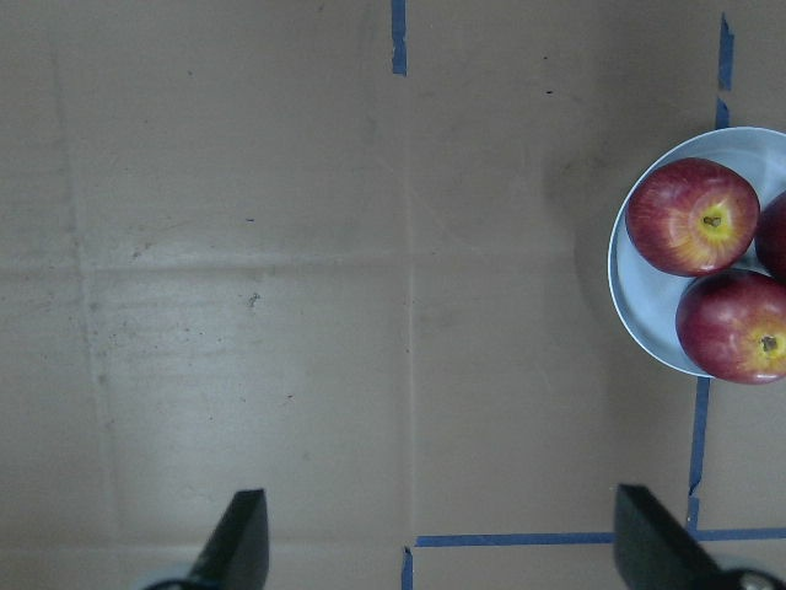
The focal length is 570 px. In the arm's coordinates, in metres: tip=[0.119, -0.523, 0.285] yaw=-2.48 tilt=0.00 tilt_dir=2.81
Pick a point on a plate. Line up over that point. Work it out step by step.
Plate: at (645, 294)
Going straight down, the gripper lands at: (413, 331)
Offset right in the picture ~ 0.177 m
Offset up in the picture ~ 0.027 m
Picture right, in the arm's axes = (cos(yaw), sin(yaw)) = (cos(-2.48), sin(-2.48)) = (-0.789, -0.614)
Picture up, in the arm's axes = (-sin(yaw), cos(yaw)) = (0.614, -0.789)
Move = offset right * picture right + offset up * picture up = 0.177 * (-0.789, -0.614) + 0.027 * (0.614, -0.789) = (-0.123, -0.130) m
Goal = tip + move = (0.119, -0.523) + (-0.123, -0.130) = (-0.004, -0.653) m
Distance to move = sqrt((-0.123)**2 + (-0.130)**2) = 0.179 m
Lined up before the move (within 0.02 m)? 0.179 >= 0.02, so no
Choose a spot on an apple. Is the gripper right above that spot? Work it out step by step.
Apple: at (692, 215)
Going straight down, the gripper lands at: (413, 331)
Offset right in the picture ~ 0.176 m
Offset up in the picture ~ 0.084 m
Picture right, in the arm's axes = (cos(yaw), sin(yaw)) = (cos(-2.48), sin(-2.48)) = (-0.789, -0.614)
Picture up, in the arm's axes = (-sin(yaw), cos(yaw)) = (0.614, -0.789)
Move = offset right * picture right + offset up * picture up = 0.176 * (-0.789, -0.614) + 0.084 * (0.614, -0.789) = (-0.087, -0.174) m
Goal = tip + move = (0.119, -0.523) + (-0.087, -0.174) = (0.032, -0.697) m
Distance to move = sqrt((-0.087)**2 + (-0.174)**2) = 0.195 m
Lined up (within 0.02 m)? 0.195 >= 0.02, so no
